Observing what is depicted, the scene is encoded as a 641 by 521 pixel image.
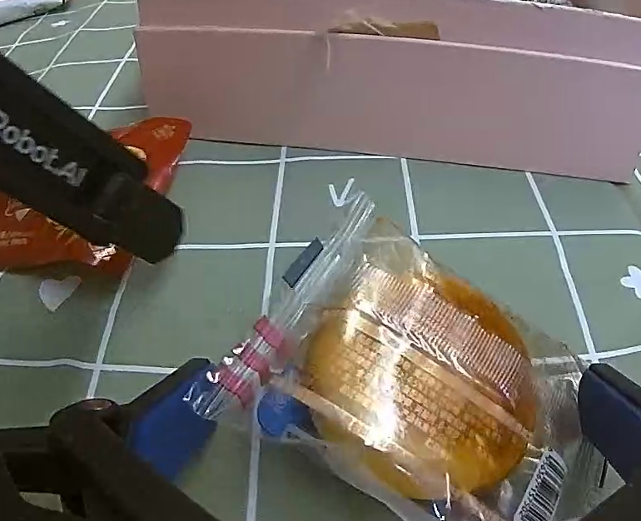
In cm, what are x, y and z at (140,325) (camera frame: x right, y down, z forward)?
(-5.3, 1.9, 17.7)

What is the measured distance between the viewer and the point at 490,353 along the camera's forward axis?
11.8cm

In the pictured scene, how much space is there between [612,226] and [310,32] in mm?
126

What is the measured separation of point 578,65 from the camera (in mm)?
189

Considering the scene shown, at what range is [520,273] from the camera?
0.605 ft

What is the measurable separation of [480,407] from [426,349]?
1.5cm

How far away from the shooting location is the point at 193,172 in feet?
0.766

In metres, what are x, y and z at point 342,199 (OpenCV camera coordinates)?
(0.008, -0.021, 0.215)

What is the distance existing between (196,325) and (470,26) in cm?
13.0

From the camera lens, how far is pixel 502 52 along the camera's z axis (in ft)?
0.633

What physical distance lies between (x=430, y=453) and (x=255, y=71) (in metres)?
0.162

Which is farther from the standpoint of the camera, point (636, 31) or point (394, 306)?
point (636, 31)

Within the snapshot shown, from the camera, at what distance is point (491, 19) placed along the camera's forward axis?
18.8 centimetres

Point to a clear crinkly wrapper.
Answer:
(415, 378)

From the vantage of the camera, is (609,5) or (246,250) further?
(609,5)

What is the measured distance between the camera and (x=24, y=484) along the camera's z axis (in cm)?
8.0

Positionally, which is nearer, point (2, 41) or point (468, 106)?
point (468, 106)

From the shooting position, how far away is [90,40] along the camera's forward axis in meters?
0.335
